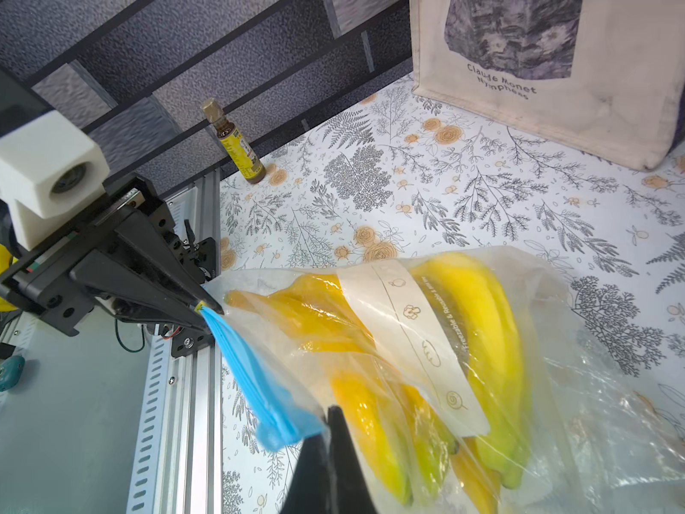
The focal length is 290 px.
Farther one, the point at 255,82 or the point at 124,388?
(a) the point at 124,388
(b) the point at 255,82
(b)

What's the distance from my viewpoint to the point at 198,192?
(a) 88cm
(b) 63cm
(b)

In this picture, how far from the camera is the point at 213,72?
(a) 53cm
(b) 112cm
(a)

